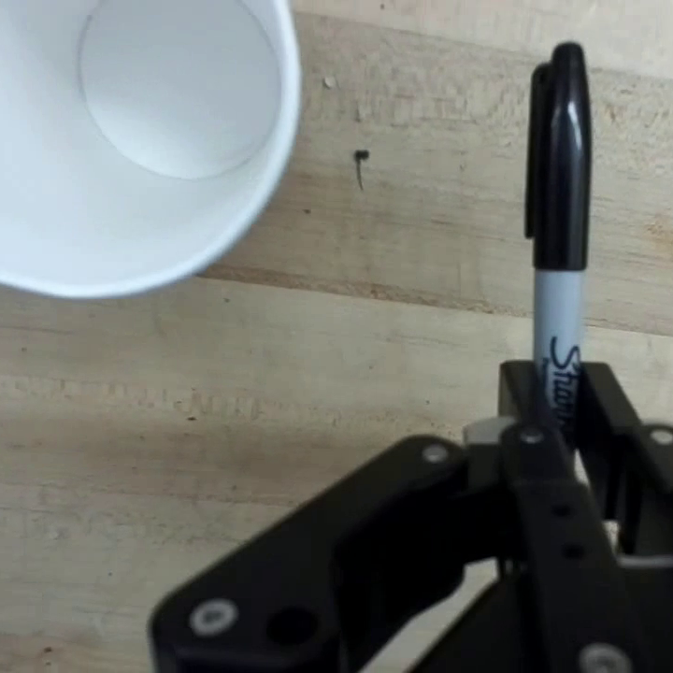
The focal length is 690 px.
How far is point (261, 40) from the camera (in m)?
0.215
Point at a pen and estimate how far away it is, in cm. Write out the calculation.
Pixel: (562, 132)
Endpoints: (534, 241), (587, 243)
Size in the image = √((587 − 534)² + (243 − 241)²) = 53 px
Real size ≈ 1.2 cm
Distance from the camera = focal length × real size / size in the image = 690 × 1.2 / 53 = 15.6 cm
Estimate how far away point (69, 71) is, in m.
0.194
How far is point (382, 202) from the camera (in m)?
0.245
